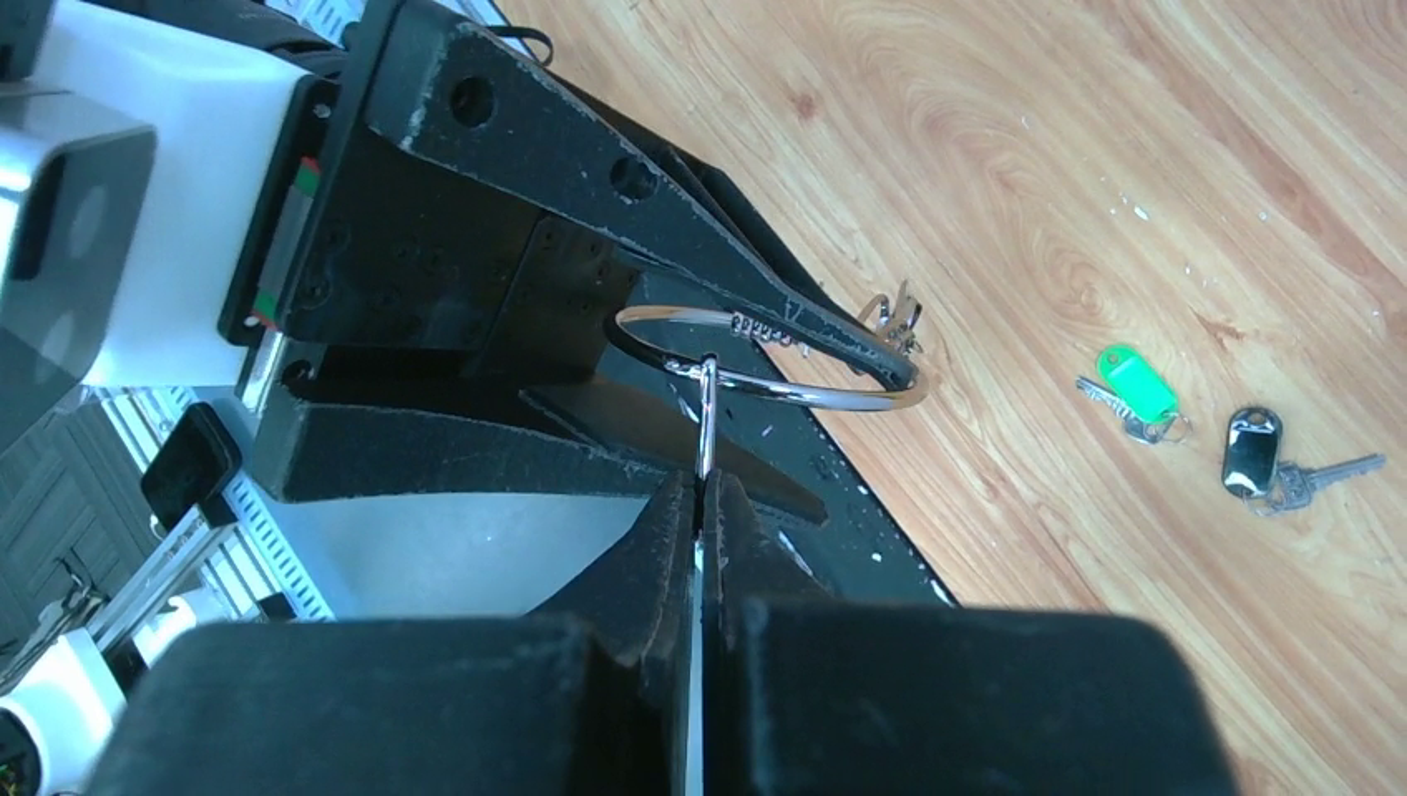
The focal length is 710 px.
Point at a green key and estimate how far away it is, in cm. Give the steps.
Pixel: (1130, 377)
Edge pixels: (1106, 351), (1169, 419)
Size in the image = sqrt((1169 - 1106)^2 + (419 - 351)^2) = 93 px
Actual size ≈ 4.8 cm
Depth = focal length * actual size / size in the image = 710 * 4.8 / 93 = 36.6 cm
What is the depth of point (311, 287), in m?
0.119
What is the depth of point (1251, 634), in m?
0.383
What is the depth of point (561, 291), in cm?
16.9
